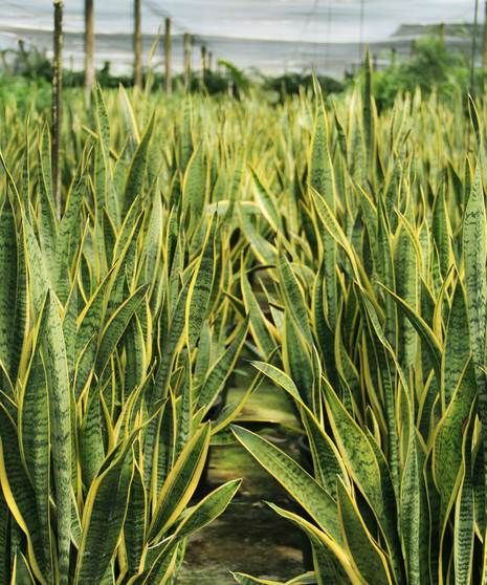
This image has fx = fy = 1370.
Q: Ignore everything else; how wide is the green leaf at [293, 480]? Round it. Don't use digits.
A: Six centimetres
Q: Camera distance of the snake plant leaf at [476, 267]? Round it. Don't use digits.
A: Two hundred eighty-six centimetres
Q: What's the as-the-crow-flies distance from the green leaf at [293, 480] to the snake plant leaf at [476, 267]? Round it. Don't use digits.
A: Fifty-nine centimetres
